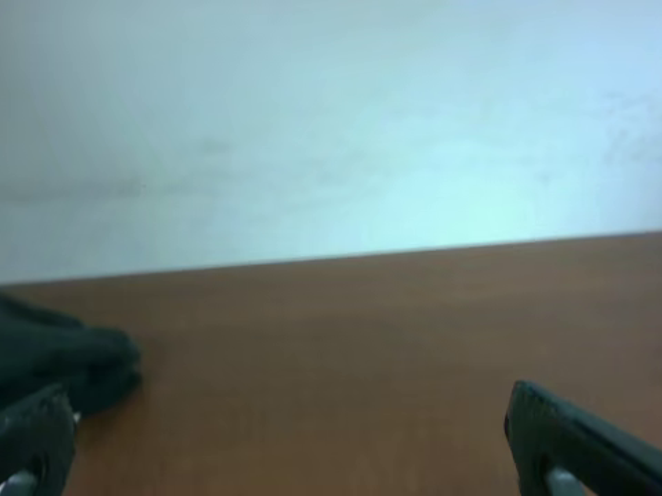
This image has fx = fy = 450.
Prompt: Which of the spot at pixel (186, 451) or the spot at pixel (174, 143) is the shorter distance from the camera?
Response: the spot at pixel (186, 451)

Prompt: Which of the spot at pixel (459, 229) or the spot at pixel (141, 316) is the shorter distance from the camera?
Response: the spot at pixel (141, 316)

Prompt: Which of the spot at pixel (214, 138) or the spot at pixel (461, 208) is the shorter distance from the camera?
Response: the spot at pixel (214, 138)

Prompt: Can you tell how far the spot at pixel (592, 164) is from the camera? Round it.
Response: ~65 cm

Prompt: What's the 3D distance the spot at pixel (459, 229) to the spot at pixel (214, 138)? Round it.
Response: ~36 cm

